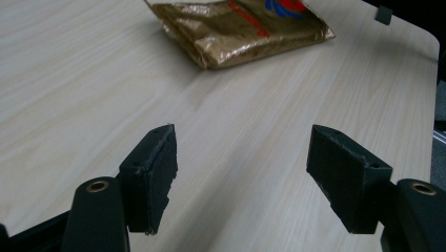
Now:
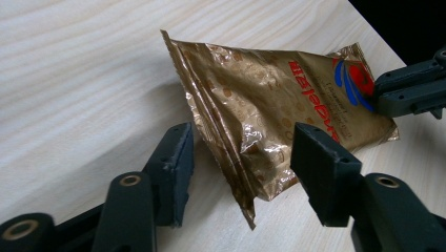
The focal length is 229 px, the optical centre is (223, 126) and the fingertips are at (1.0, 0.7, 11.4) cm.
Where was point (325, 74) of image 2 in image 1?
[257, 5]
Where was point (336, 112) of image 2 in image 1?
[266, 22]
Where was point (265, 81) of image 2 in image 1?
[210, 14]
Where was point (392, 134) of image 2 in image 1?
[327, 33]
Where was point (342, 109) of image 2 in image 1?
[271, 20]
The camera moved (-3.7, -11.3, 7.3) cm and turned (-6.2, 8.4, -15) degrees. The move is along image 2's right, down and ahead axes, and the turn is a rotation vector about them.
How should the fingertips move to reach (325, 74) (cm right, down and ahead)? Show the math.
Match in image 1: (257, 5)
Lens distortion: small
Corrected for the turn = (257, 5) rotated by (6.2, -8.4, 15) degrees = (259, -16)
Disparity in y = -16 − 74 = -90 px
Pixels from centre = -16 − 126 = -142 px
Depth = (focal length × move down − pixels from centre × move ahead) / disparity = (229 × (-11.3) − (-142) × 7.3) / (-90) = (-2587.7 − (-1036.6)) / (-90) = -1551.1 / (-90) = 17.2 cm
Right of the camera = (x − centre x) × depth / focal length = (325 − 223) × 17.2 / 229 = 7.7 cm
Down from the camera = (y − centre y) × depth / focal length = (74 − 126) × 17.2 / 229 = -3.9 cm
Offset = (right, down, depth) − fingertips = (7.7, -3.9, 17.2) − (1.0, 0.7, 11.4) = (6.7, -4.6, 5.8) cm
Between the fingers? no
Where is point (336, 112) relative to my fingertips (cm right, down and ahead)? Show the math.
Match in image 1: (266, 22)
Lens distortion: small
Corrected for the turn = (266, 22) rotated by (6.2, -8.4, 15) degrees = (263, 5)
Disparity in y = 5 − 112 = -107 px
Pixels from centre = 5 − 126 = -121 px
Depth = (focal length × move down − pixels from centre × move ahead) / disparity = (229 × (-11.3) − (-121) × 7.3) / (-107) = (-2587.7 − (-883.3)) / (-107) = -1704.4 / (-107) = 15.9 cm
Right of the camera = (x − centre x) × depth / focal length = (336 − 223) × 15.9 / 229 = 7.8 cm
Down from the camera = (y − centre y) × depth / focal length = (112 − 126) × 15.9 / 229 = -1.0 cm
Offset = (right, down, depth) − fingertips = (7.8, -1.0, 15.9) − (1.0, 0.7, 11.4) = (6.8, -1.7, 4.5) cm
Between the fingers? no
